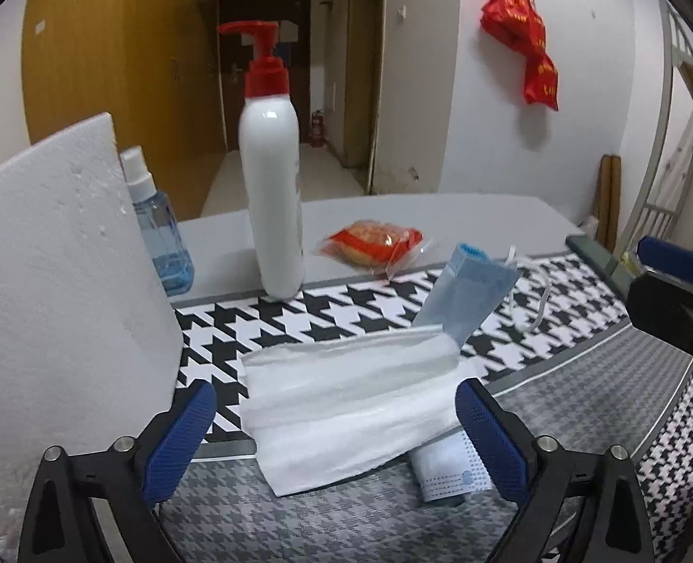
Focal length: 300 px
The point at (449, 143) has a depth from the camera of 109.8 centimetres.
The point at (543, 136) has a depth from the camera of 113.0 centimetres.
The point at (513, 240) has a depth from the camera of 31.8 centimetres.
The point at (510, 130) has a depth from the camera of 109.1 centimetres.
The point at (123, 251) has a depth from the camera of 11.1 centimetres.
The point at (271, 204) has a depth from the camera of 17.2 centimetres.
